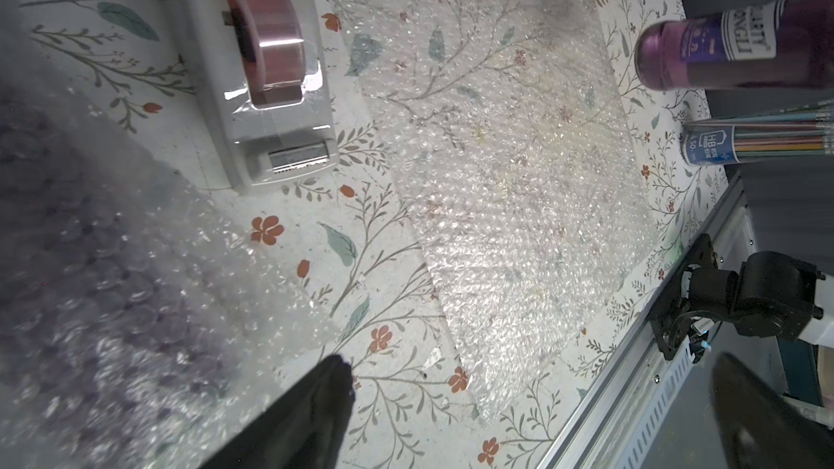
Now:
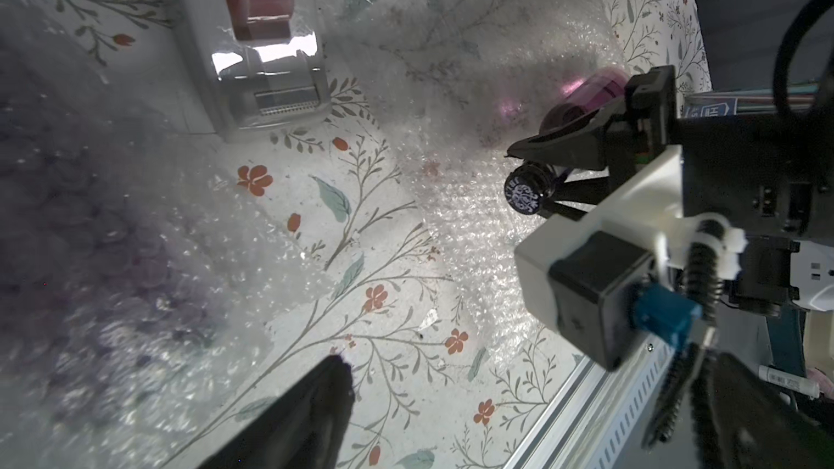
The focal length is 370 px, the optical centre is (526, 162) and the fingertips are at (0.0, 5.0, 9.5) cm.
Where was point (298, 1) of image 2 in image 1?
[309, 67]
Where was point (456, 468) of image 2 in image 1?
out of view
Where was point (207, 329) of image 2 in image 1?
[221, 380]
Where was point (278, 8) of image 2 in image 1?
[290, 75]
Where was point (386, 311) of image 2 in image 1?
[391, 351]
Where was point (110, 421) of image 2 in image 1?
out of view
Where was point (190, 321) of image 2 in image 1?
[206, 373]
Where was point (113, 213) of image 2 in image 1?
[141, 274]
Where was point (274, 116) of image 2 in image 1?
[286, 173]
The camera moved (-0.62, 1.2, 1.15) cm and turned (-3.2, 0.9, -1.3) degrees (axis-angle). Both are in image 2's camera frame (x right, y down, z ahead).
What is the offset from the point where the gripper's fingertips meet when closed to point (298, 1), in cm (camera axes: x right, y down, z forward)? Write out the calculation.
In image 1: (309, 67)
Lens distortion: small, but non-square pixels can throw off triangulation
Estimated depth ≈ 17.8 cm
Right of the camera ≈ -11.0 cm
Down from the camera ≈ -7.3 cm
From the fingertips = (right, down, depth) − fingertips = (-11.0, -7.3, 17.8) − (0.0, 5.0, 9.5) = (-11.0, -12.3, 8.3) cm
Is that point where the fingertips would close? no
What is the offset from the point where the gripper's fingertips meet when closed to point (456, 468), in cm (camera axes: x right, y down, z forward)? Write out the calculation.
In image 1: out of view, so can't triangulate
Estimated depth ≈ 27.1 cm
Right of the camera ≈ -5.2 cm
Down from the camera ≈ 21.0 cm
From the fingertips = (right, down, depth) − fingertips = (-5.2, 21.0, 27.1) − (0.0, 5.0, 9.5) = (-5.2, 16.0, 17.6) cm
Is that point where the fingertips would close? no
